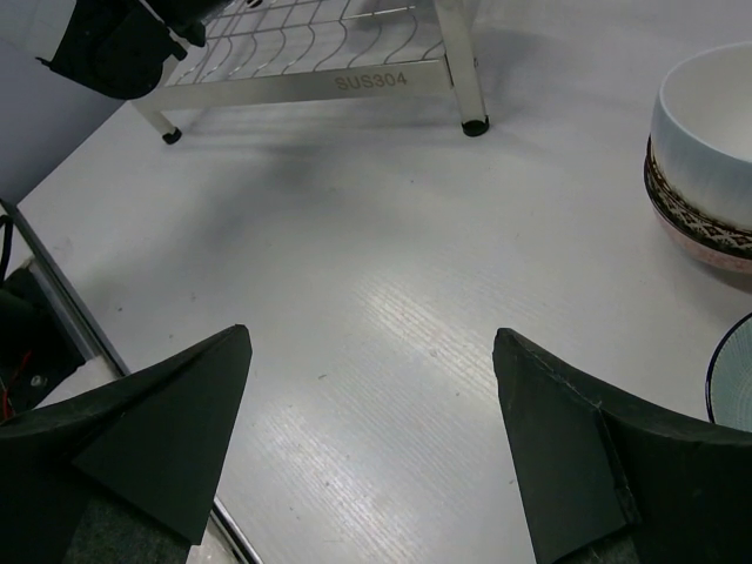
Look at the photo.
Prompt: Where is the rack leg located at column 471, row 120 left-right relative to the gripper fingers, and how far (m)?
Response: right by 0.076 m

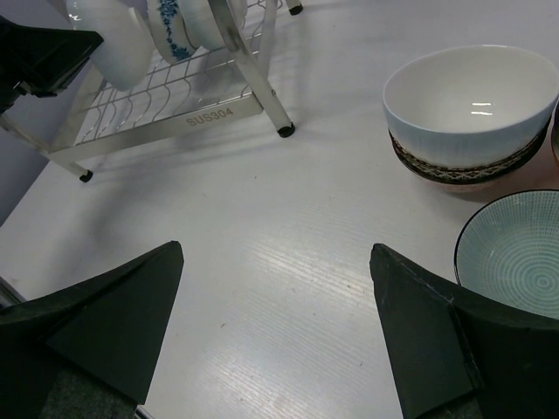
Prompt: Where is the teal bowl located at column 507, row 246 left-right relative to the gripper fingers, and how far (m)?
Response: right by 0.171 m

